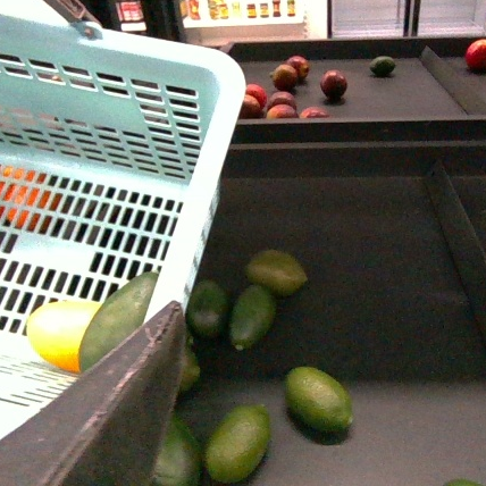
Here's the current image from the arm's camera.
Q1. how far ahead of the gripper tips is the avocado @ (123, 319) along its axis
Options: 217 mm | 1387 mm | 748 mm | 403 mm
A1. 217 mm

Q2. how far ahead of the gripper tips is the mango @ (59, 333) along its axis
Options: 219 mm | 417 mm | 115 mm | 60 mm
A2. 219 mm

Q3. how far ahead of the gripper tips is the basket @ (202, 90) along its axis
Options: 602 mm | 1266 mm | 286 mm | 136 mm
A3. 286 mm

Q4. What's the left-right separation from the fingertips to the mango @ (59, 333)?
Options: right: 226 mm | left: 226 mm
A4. left: 226 mm

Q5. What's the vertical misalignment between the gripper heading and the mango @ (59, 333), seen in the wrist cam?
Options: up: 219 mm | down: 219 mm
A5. down: 219 mm

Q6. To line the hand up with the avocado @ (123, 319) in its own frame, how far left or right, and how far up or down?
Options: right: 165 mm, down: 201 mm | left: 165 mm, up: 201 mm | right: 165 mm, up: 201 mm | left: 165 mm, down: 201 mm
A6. left: 165 mm, down: 201 mm

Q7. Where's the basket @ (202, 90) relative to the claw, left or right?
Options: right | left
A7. left

